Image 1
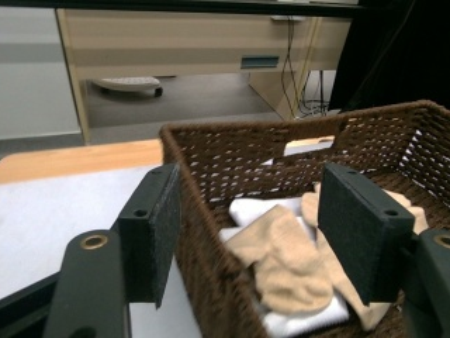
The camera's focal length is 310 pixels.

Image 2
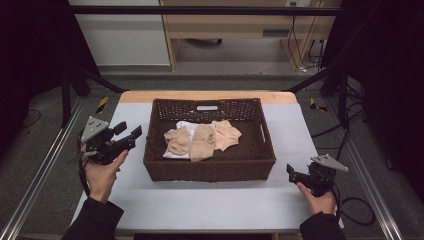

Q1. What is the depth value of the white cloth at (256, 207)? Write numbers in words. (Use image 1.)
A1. three hundred seventy-five millimetres

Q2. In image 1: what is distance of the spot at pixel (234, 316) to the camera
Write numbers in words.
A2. one hundred eighty-eight millimetres

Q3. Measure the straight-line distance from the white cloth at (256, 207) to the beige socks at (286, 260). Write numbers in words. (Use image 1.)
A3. one hundred millimetres

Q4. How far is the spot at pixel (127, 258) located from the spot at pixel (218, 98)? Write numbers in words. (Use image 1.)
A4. two thousand ninety-nine millimetres

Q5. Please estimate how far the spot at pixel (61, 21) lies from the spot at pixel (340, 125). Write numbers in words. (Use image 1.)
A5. one thousand two hundred forty millimetres

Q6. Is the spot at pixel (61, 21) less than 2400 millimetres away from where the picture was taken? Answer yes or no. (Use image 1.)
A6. yes

